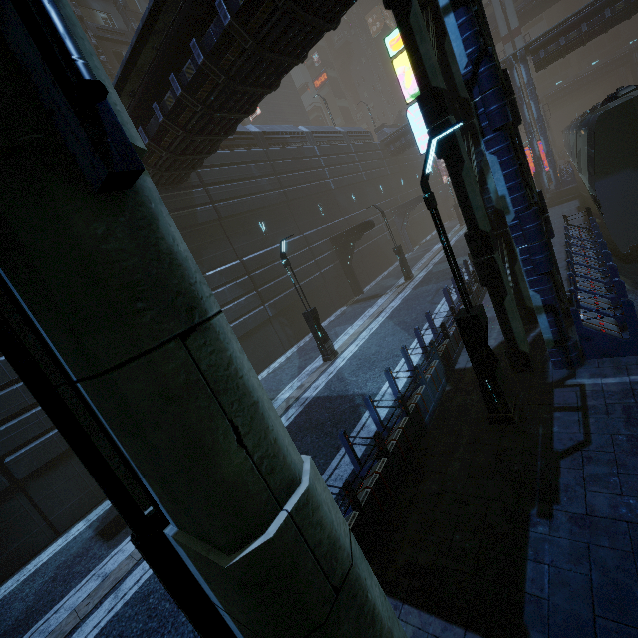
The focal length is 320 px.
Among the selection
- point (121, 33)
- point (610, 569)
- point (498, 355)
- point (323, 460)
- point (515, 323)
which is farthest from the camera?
point (121, 33)

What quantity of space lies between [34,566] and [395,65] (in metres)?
17.8

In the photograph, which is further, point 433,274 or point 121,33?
point 121,33

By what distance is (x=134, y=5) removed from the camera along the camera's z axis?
30.2 metres

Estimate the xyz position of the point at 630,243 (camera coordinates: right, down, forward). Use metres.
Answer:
(11.11, -2.68, 11.38)

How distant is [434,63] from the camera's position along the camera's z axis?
20.2 feet

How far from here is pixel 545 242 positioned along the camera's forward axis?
6.44 m

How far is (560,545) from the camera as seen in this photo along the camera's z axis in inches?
166

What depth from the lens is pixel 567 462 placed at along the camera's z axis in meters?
5.24

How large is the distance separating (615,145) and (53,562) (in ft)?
70.9

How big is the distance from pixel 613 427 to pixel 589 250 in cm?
937

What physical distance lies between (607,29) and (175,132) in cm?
3357

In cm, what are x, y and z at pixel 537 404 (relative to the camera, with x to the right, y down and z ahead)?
(457, 178, 667)

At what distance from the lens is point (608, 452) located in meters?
5.10

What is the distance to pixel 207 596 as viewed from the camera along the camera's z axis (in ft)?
7.40

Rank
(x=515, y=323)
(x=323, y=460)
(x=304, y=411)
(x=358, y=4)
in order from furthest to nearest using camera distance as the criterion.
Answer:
(x=358, y=4) > (x=304, y=411) > (x=323, y=460) > (x=515, y=323)

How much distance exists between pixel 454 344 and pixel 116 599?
409 inches

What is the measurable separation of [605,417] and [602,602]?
3209 millimetres

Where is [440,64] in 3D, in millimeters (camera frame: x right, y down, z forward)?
(3097, -6512, 8156)

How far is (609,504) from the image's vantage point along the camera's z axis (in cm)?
441

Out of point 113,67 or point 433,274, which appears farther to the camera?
point 113,67

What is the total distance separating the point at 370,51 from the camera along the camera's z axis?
76.6 m

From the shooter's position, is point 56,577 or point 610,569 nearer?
point 610,569
